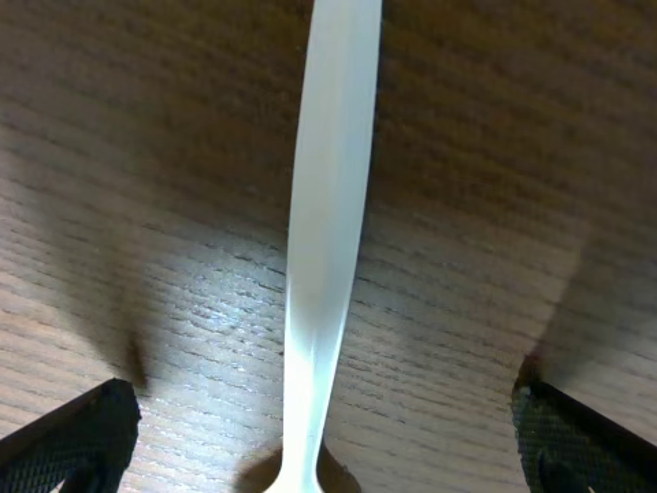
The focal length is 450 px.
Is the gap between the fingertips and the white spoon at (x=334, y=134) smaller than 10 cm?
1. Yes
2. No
1.
